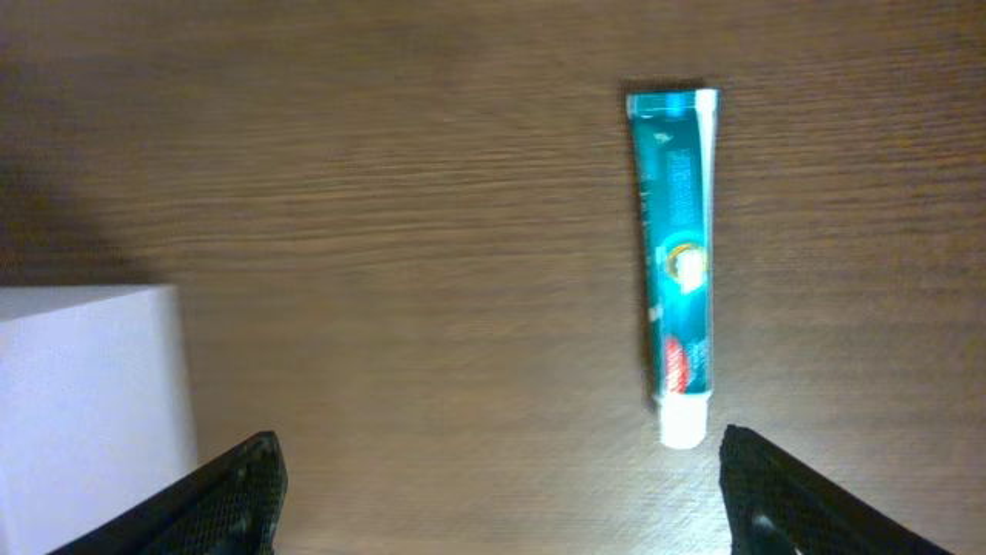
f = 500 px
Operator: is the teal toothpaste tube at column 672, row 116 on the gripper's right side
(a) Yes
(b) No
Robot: a
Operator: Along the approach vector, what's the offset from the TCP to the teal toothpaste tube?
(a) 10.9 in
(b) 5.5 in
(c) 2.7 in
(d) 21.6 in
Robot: b
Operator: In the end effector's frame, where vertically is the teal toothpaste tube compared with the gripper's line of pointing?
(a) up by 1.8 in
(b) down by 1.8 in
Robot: a
